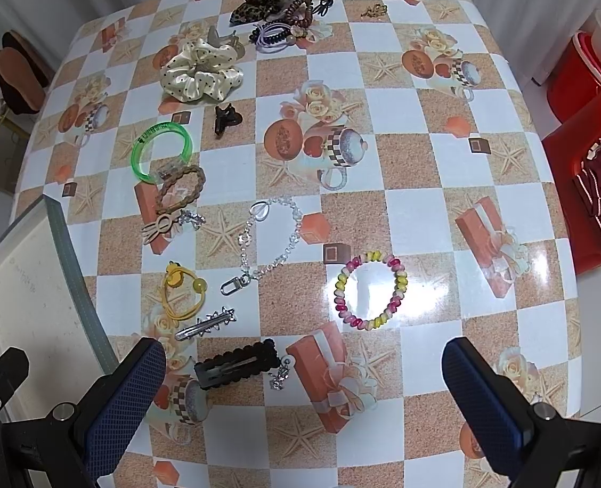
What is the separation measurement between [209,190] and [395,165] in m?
0.197

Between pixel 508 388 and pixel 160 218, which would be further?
pixel 160 218

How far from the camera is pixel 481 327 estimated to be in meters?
0.278

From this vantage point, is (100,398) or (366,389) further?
(366,389)

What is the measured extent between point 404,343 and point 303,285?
0.358 ft

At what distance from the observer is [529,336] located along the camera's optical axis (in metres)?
0.265

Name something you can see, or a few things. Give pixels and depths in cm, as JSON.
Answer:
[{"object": "nearby black clip", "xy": [236, 364], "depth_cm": 28.7}]

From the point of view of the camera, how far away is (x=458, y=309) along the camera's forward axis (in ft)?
0.935

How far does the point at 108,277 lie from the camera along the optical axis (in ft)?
1.059

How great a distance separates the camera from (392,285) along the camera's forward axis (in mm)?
297

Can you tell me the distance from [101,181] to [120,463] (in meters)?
0.341

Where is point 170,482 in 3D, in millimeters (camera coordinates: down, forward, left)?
(253, 261, 139)

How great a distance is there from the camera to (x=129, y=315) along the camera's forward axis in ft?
1.018

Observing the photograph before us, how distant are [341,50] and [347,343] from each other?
0.353 metres

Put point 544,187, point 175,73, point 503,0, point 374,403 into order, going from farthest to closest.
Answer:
point 503,0
point 175,73
point 544,187
point 374,403

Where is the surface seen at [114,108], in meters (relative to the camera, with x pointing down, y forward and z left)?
(-0.193, 0.384, 0.264)

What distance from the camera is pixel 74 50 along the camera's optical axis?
1.437 feet

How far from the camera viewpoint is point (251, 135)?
34.8 cm
